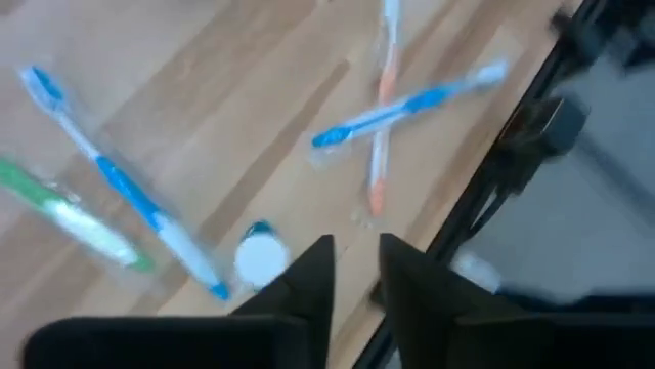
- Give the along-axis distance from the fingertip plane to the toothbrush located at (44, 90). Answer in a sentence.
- For the fingertips to be even with the toothbrush located at (44, 90), the arm must advance 10.6 centimeters.
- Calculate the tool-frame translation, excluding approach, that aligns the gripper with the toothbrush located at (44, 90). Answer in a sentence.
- The alignment correction needed for the toothbrush located at (44, 90) in gripper coordinates is 18.0 centimeters to the left and 4.3 centimeters up.
